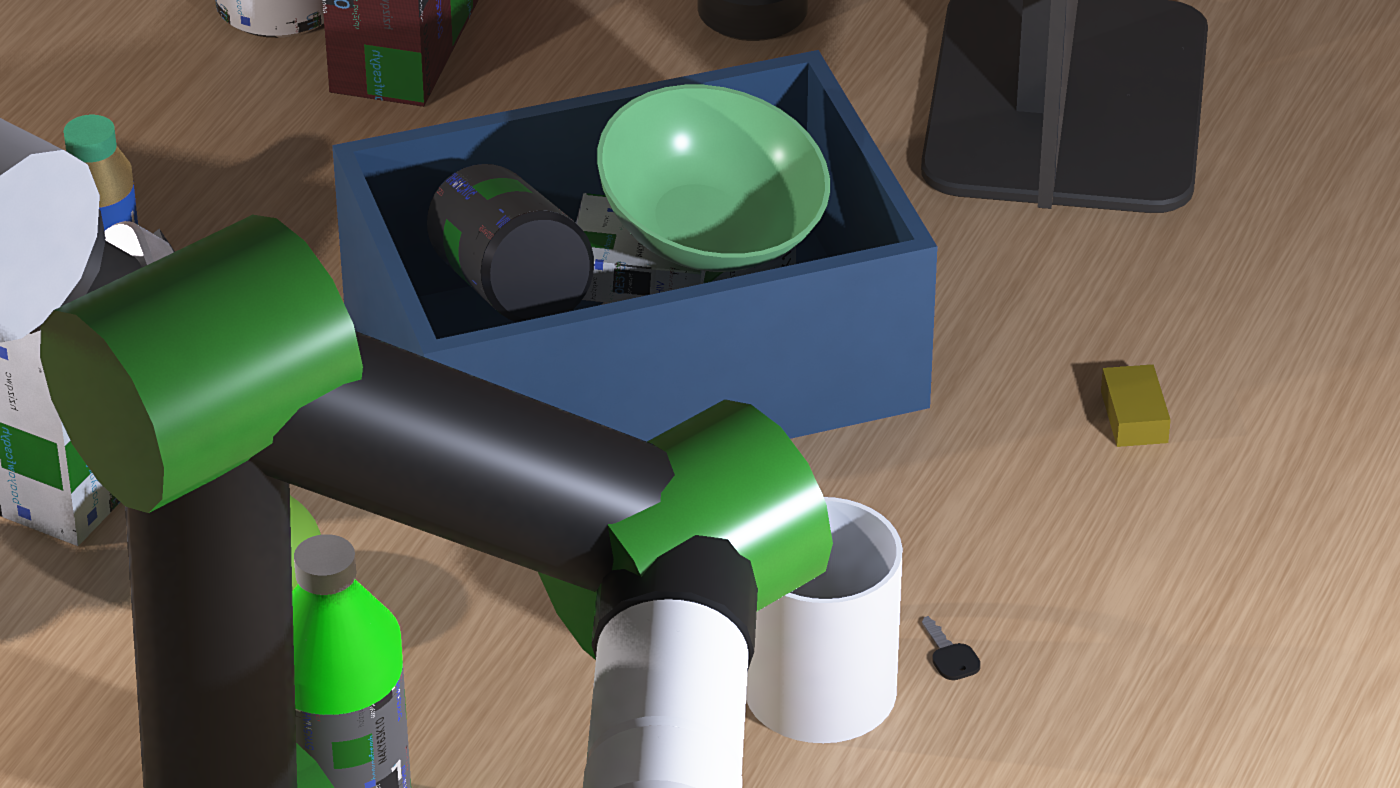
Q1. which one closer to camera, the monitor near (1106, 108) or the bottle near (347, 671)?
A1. the bottle

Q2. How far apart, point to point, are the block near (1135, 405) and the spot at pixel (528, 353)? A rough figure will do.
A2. 0.4m

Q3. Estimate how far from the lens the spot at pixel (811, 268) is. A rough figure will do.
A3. 2.3m

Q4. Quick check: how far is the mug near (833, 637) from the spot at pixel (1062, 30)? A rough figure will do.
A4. 0.4m

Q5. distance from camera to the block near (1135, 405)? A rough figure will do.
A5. 2.4m

